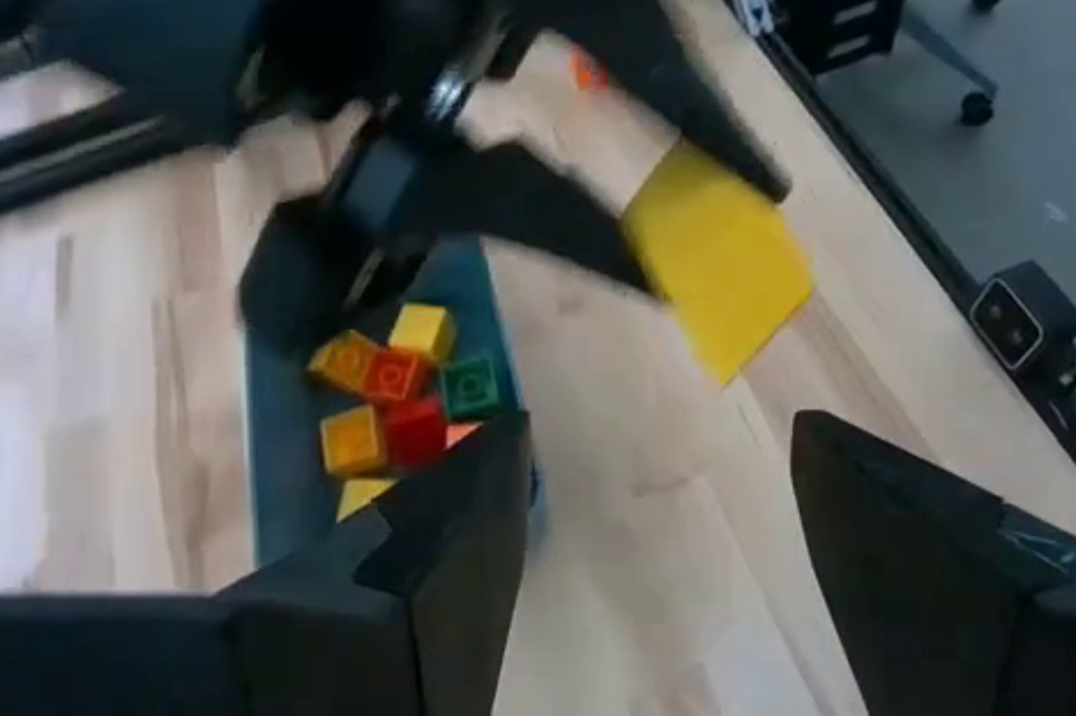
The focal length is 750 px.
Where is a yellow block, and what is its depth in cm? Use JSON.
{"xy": [717, 256], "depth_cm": 15.9}
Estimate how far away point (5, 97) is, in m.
0.684
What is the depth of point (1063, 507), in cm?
39.7
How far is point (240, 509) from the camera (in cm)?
45.8
